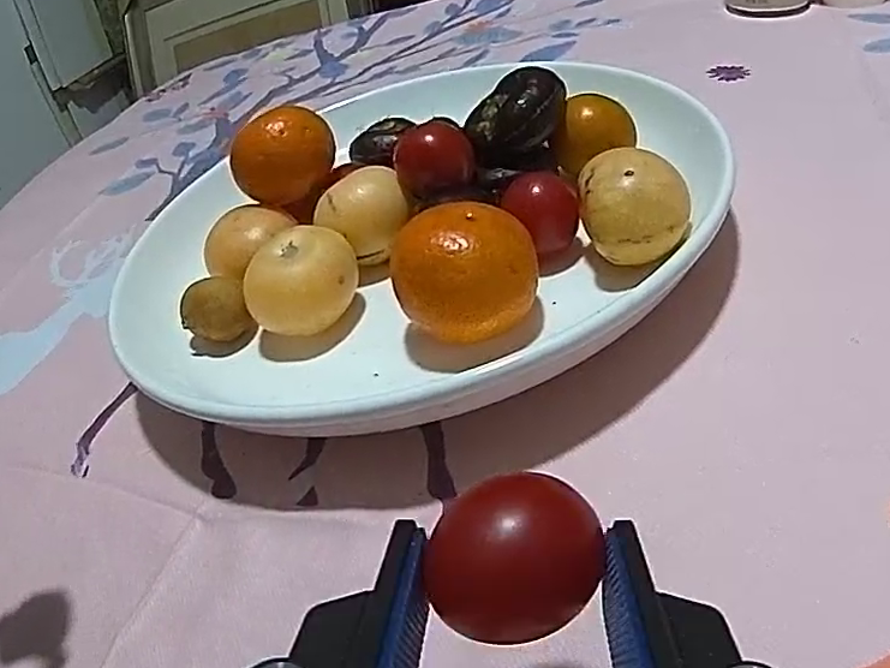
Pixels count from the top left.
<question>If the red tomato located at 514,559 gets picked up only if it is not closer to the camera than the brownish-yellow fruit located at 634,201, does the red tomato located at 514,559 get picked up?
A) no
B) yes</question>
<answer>A)</answer>
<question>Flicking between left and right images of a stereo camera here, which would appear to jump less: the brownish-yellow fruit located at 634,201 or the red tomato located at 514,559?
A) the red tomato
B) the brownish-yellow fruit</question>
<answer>B)</answer>
